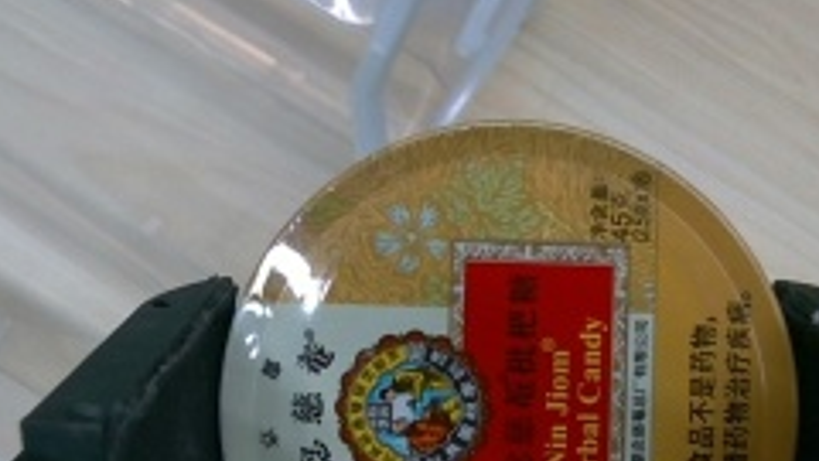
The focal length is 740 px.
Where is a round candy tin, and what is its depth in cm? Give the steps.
Pixel: (510, 418)
Opposite edges: (223, 404), (793, 404)
Size in pixels = 793 - 223 = 570 px
Real size ≈ 5.9 cm
Distance from the camera = focal length * real size / size in pixels = 740 * 5.9 / 570 = 7.7 cm
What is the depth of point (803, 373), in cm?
8.2
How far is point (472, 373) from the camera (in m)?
0.076
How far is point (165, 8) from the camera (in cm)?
28.0
